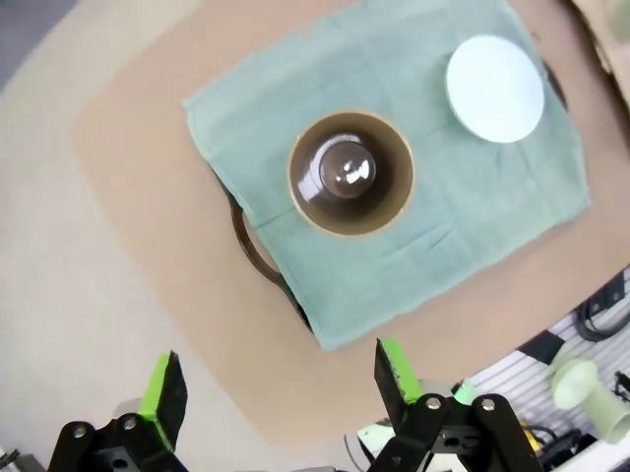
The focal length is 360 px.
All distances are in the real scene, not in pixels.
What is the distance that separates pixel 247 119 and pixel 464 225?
0.271 meters

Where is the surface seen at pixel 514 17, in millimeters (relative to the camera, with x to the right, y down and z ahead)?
(241, -265, 307)

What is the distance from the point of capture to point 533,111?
0.305m

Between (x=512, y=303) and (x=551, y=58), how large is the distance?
1.073ft

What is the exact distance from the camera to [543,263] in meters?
0.397

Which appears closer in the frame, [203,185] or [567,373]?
[203,185]

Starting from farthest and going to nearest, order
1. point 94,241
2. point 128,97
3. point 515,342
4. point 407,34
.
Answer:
point 94,241
point 515,342
point 128,97
point 407,34

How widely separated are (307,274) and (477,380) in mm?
428

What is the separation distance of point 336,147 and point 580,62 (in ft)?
1.188

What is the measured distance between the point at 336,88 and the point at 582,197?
0.331m

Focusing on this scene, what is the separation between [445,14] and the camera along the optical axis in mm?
330

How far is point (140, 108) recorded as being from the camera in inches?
15.39

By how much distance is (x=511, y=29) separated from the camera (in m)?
0.314

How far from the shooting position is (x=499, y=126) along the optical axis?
1.027ft

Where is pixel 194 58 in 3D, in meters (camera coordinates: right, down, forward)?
(-0.135, -0.222, 0.373)

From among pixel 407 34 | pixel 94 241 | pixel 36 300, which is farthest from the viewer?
pixel 36 300

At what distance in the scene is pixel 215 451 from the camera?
2.720ft

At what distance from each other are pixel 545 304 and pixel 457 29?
371 mm

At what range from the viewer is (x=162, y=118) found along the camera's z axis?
0.392 meters

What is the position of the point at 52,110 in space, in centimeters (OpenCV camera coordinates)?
(-42.4, -22.2, 45.8)

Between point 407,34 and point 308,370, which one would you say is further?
point 308,370

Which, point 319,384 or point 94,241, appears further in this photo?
point 94,241

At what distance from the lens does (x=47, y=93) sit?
44.7 centimetres
